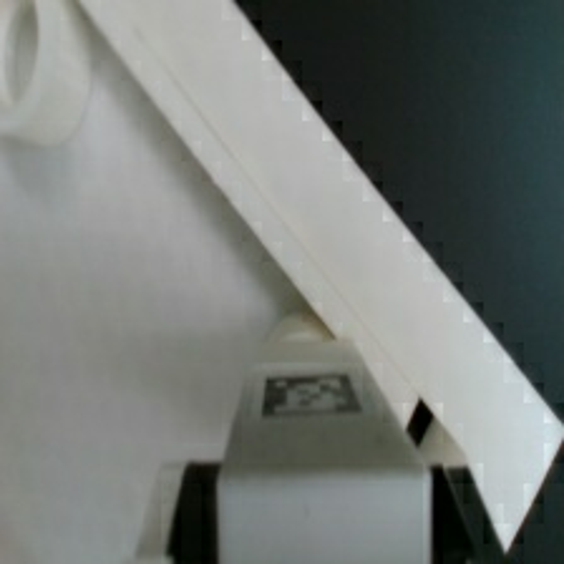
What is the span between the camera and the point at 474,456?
0.401 feet

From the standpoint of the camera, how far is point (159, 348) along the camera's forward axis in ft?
0.505

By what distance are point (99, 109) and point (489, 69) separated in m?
0.137

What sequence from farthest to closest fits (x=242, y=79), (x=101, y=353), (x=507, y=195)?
(x=101, y=353), (x=507, y=195), (x=242, y=79)

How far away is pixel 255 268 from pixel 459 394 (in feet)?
0.236

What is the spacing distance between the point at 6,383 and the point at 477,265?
7.32 inches

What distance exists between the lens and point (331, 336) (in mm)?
117

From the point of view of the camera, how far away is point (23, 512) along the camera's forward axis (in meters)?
0.168

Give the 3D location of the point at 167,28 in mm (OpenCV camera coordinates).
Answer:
(-35, -41, 117)

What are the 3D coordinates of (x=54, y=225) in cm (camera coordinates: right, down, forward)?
(-9.0, -1.1, 15.5)

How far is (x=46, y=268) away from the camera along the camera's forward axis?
15.7cm

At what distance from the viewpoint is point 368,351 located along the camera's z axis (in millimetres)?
121

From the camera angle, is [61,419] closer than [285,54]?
No

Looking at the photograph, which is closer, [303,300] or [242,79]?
[242,79]

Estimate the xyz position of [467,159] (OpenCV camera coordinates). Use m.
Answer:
(0.062, -0.023, 0.136)

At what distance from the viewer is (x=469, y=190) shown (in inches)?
5.41

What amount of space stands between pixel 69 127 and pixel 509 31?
0.503ft

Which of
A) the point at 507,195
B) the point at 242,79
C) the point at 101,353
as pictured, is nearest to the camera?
the point at 242,79

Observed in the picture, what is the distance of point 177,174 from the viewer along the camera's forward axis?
14.6cm

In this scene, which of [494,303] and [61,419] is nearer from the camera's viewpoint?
[494,303]

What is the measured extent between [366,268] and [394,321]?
1.2 centimetres

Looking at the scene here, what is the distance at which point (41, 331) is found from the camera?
0.160 metres

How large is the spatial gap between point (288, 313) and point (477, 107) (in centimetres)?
7.6
